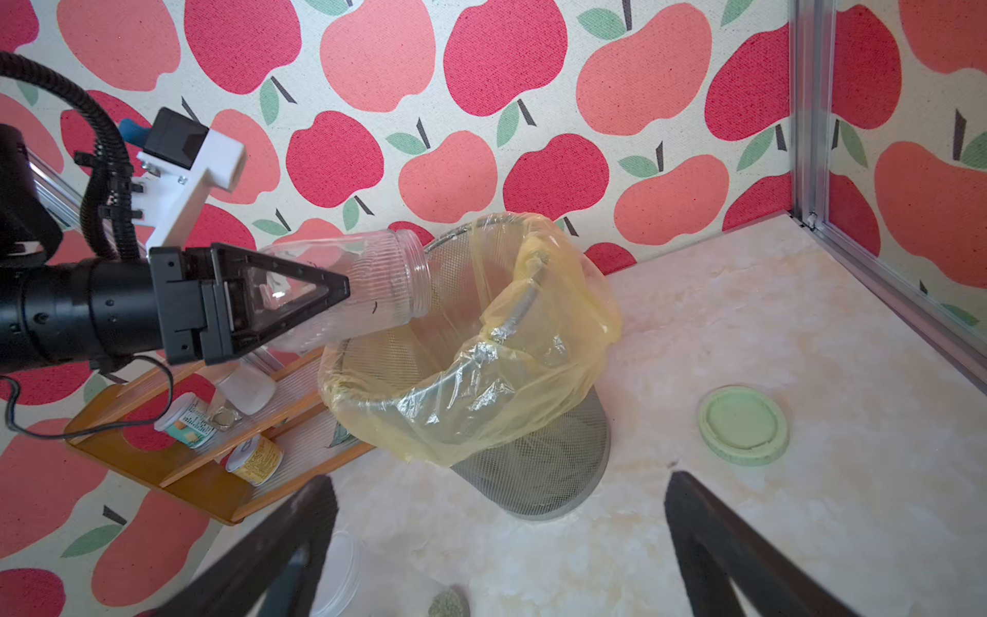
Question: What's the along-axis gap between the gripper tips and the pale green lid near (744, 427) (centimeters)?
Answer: Approximately 21.3 centimeters

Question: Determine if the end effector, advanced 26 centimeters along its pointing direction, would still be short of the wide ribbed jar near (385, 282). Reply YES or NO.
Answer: NO

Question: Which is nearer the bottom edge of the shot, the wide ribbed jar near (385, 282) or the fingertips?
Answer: The fingertips

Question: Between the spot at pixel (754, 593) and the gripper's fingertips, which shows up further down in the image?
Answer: The spot at pixel (754, 593)

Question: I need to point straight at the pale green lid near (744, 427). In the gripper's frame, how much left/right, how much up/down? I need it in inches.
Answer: Right 10.4 inches / down 7.6 inches

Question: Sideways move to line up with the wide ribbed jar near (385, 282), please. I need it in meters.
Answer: Left 0.086 meters

